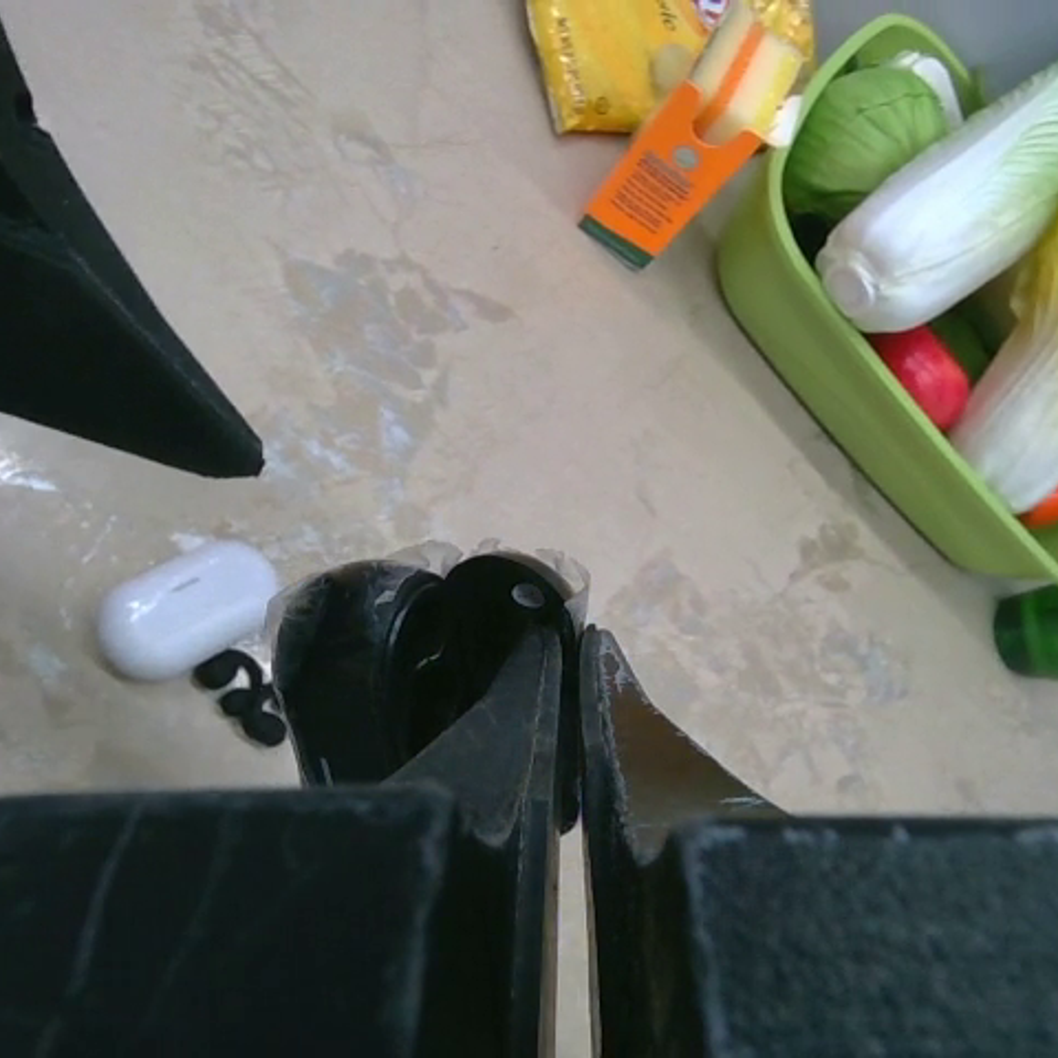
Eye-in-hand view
A gripper closing on the white pill-shaped charging case needs an opening of about 39 mm.
